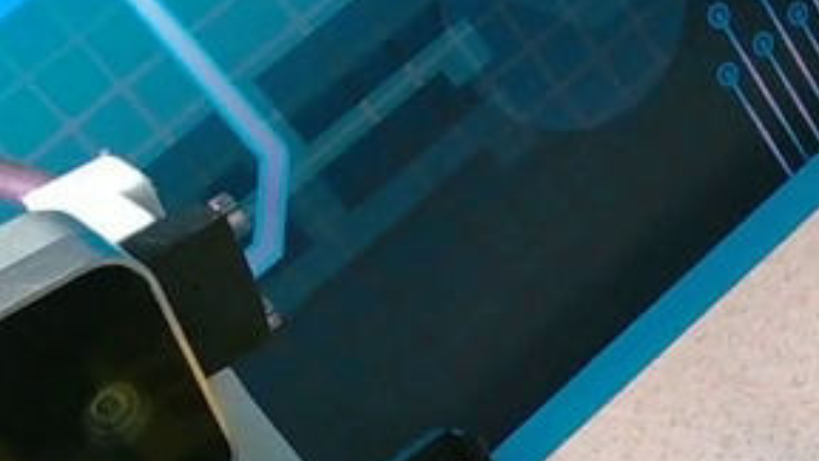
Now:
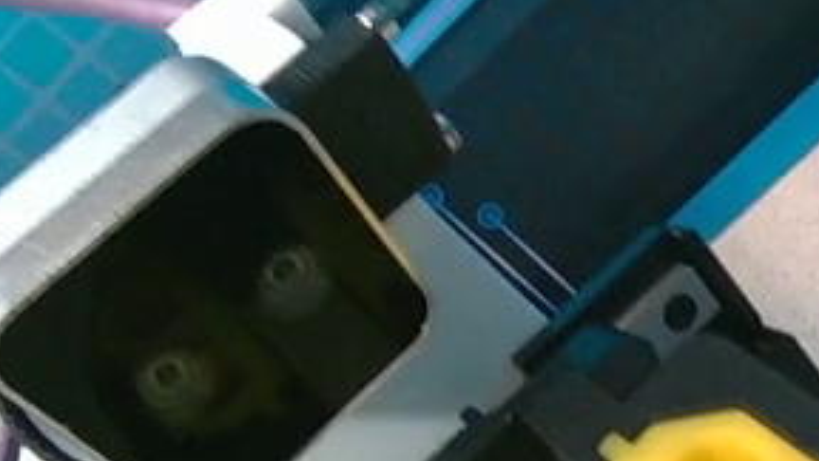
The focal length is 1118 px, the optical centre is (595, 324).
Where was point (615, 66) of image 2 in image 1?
[408, 333]
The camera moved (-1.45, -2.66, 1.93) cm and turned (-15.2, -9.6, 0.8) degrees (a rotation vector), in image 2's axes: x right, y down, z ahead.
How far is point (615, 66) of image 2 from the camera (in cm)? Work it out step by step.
Same point in image 1: (408, 333)
Lens distortion: small
Corrected for the turn = (408, 333) rotated by (15.2, 9.6, -0.8) degrees = (593, 33)
Shift in y = 33 - 66 = -33 px
Pixels from centre = 33 - 324 = -291 px
Depth = (focal length · move down - pixels from centre · move ahead) / shift = (1118 · (-2.66) - (-291) · 1.93) / (-33) = (-2973.88 - (-561.63)) / (-33) = -2412.25 / (-33) = 73.1 cm
